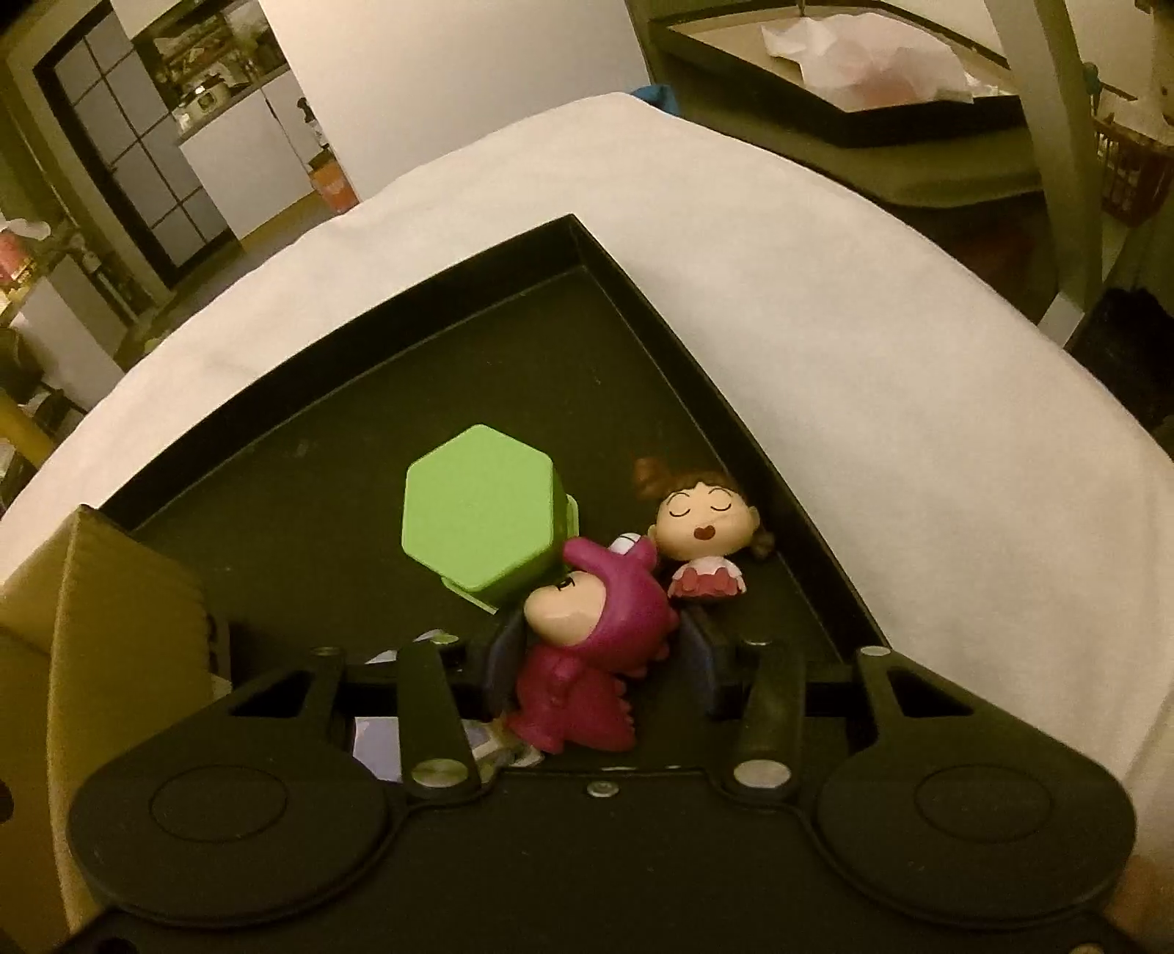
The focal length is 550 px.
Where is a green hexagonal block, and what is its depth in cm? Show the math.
Pixel: (491, 514)
Opposite edges: (438, 573), (536, 449)
Span in pixels = √((536 - 438)² + (573 - 449)²) = 158 px
Actual span ≈ 4.5 cm
Distance from the camera = focal length · actual span / span in pixels = 550 · 4.5 / 158 = 15.7 cm
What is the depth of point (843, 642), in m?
0.147
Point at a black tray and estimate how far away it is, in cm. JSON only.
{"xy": [919, 120], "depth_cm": 32.9}
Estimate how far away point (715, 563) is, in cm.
16.0
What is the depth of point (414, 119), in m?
1.146
